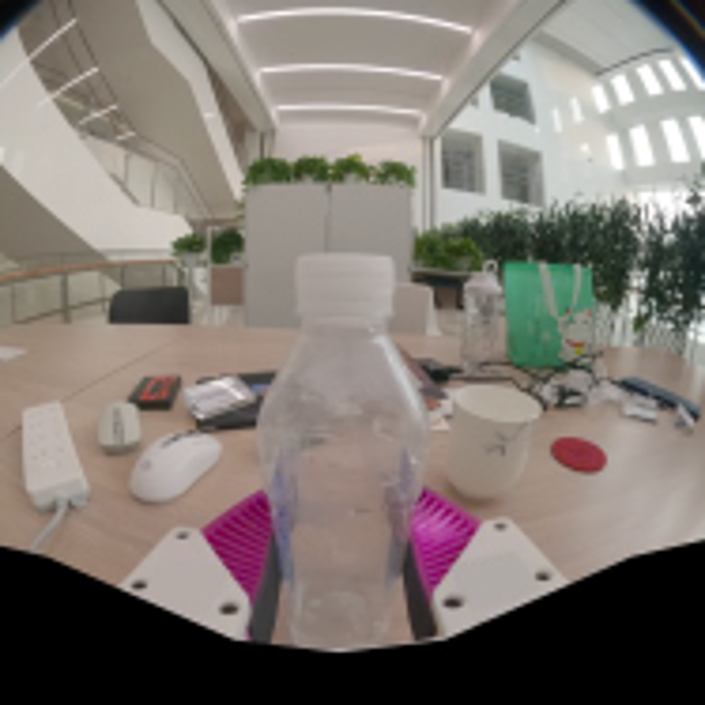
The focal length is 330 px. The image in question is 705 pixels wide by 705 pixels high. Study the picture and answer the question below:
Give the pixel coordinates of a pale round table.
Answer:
[13, 393]

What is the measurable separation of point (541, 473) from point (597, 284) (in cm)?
326.2

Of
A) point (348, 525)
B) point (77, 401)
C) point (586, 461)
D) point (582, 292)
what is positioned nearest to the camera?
point (348, 525)

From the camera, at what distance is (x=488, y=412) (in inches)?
10.76

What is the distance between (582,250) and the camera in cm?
268.2

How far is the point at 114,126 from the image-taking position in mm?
2885

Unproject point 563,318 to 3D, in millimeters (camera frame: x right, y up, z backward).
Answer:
(514, 82, -678)

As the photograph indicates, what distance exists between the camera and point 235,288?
3.022m

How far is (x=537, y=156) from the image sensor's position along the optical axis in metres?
5.473

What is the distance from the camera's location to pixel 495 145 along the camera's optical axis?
19.150ft

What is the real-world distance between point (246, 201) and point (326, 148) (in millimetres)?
5527

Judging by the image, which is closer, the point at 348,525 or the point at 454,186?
the point at 348,525

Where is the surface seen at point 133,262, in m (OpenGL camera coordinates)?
(-2.797, 1.169, -3.430)

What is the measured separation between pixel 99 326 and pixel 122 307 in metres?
0.318

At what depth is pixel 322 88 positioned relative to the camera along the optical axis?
5709 millimetres

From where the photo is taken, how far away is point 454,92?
483.6 cm

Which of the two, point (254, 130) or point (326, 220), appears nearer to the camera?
point (326, 220)

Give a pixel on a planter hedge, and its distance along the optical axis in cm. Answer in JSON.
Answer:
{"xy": [326, 175], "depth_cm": 285.1}

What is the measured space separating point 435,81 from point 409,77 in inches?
22.70
